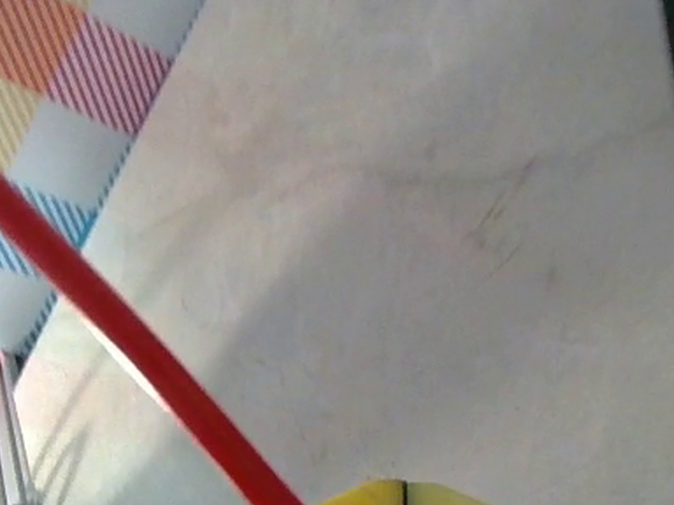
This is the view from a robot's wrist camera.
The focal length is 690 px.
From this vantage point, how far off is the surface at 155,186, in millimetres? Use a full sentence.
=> The distance from the camera to the surface at 155,186 is 586 millimetres.
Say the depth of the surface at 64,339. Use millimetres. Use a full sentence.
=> The estimated depth of the surface at 64,339 from the camera is 631 millimetres.
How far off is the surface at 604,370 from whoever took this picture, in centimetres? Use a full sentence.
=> Along the camera's viewing axis, the surface at 604,370 is 23.1 centimetres out.
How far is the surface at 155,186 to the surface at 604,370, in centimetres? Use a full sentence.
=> A string stretched from the surface at 155,186 to the surface at 604,370 would measure 44.0 centimetres.
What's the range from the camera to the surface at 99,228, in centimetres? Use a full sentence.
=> The surface at 99,228 has a depth from the camera of 65.4 centimetres.
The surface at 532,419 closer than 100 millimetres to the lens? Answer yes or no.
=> No
